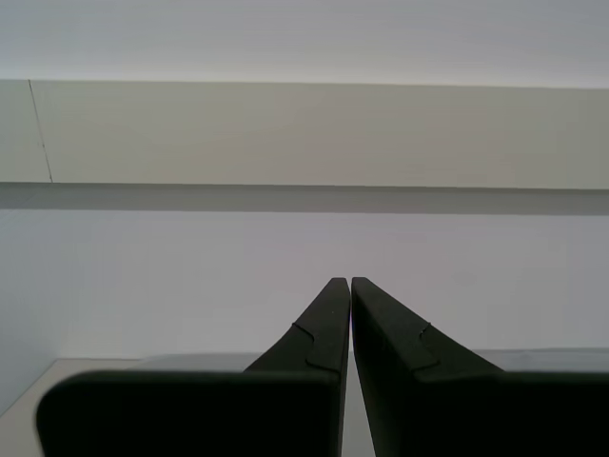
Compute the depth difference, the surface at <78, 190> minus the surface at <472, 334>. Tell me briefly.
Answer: Approximately -8.9 cm.
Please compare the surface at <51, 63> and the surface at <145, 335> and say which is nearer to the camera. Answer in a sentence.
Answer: The surface at <51, 63> sits closer.
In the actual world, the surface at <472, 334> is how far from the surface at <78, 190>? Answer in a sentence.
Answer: It comes to 63.1 cm.
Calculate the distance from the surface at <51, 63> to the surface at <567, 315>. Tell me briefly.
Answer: Approximately 80.9 cm.
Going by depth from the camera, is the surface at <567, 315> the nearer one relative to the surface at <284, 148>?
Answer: Nope.
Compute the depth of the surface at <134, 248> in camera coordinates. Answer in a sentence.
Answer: I'd estimate 54.6 cm.
